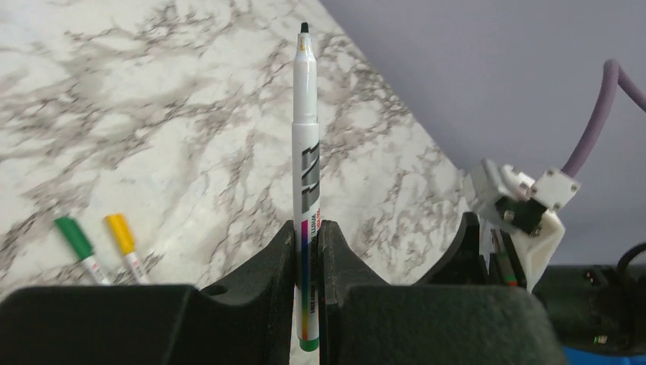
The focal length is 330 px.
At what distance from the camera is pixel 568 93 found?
22.99 inches

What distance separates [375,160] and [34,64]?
1.502ft

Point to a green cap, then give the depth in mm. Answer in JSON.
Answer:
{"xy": [74, 236], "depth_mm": 280}

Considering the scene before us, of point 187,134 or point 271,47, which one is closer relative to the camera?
point 187,134

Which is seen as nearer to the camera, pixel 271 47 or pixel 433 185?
pixel 271 47

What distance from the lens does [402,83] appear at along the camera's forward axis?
714 mm

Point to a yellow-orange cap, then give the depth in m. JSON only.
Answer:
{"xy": [119, 230], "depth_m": 0.301}

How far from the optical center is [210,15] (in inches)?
19.01

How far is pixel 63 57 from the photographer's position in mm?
341

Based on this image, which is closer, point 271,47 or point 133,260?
point 133,260

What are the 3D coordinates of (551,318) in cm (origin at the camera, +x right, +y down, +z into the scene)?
(14.4, 8.4, 20.8)

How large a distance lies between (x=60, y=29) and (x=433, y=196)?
596 millimetres

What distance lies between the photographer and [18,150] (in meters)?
0.29

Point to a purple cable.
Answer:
(602, 114)

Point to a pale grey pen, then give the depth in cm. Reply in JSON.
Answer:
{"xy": [306, 144], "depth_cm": 11.6}

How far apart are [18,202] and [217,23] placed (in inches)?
13.53

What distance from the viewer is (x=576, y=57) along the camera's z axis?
1.801 feet

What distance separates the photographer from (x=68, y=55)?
13.58 inches

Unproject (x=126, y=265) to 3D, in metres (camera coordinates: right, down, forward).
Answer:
(-0.185, 0.073, 0.303)

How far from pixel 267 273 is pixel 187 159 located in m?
0.33

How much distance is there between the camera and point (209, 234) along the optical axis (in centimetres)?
35.8
